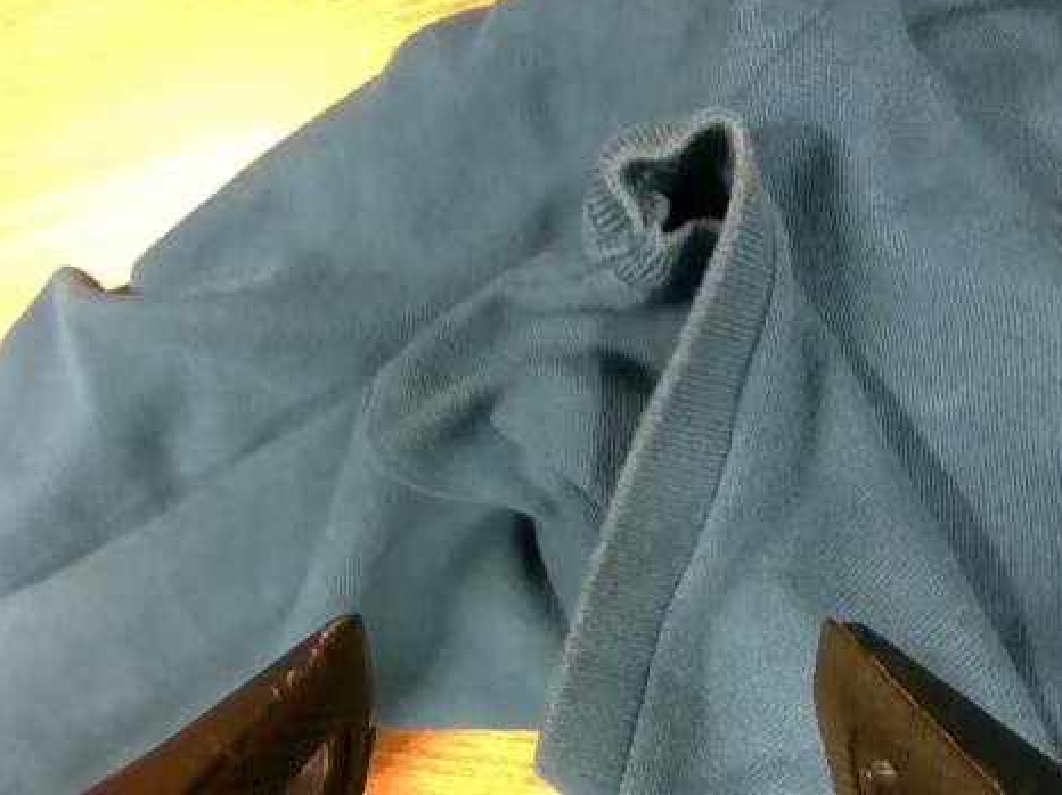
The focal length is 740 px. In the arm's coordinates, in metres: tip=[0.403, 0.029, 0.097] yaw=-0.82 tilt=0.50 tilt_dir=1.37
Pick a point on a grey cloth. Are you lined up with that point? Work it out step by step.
Grey cloth: pixel (750, 315)
Where the gripper would land: (708, 534)
Gap right in the picture: about 0.009 m
Gap up in the picture: about 0.048 m
Picture right, in the arm's axes = (cos(yaw), sin(yaw)) = (cos(-0.82), sin(-0.82)) = (0.682, -0.731)
Picture up, in the arm's axes = (-sin(yaw), cos(yaw)) = (0.731, 0.682)
Move = gap right * picture right + gap up * picture up = 0.009 * (0.682, -0.731) + 0.048 * (0.731, 0.682) = (0.041, 0.026) m
New position = tip + move = (0.403, 0.029) + (0.041, 0.026) = (0.444, 0.055) m
Distance to move = sqrt(0.041^2 + 0.026^2) = 0.049 m
Lined up (within 0.02 m)? 0.049 >= 0.02, so no
